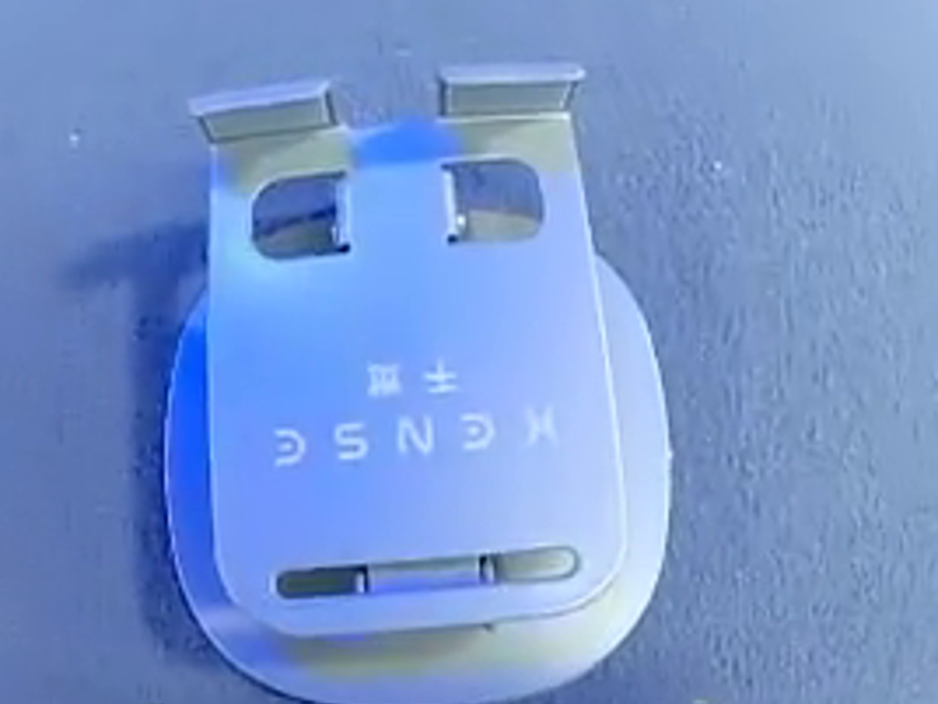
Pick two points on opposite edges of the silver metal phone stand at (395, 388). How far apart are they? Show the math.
True size ≈ 8.4 cm
Endpoints: (169, 388), (663, 388)
Size in the image = 663 − 169 = 494 px
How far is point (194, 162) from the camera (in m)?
0.13
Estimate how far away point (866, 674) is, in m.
0.12
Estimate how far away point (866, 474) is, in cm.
11.9
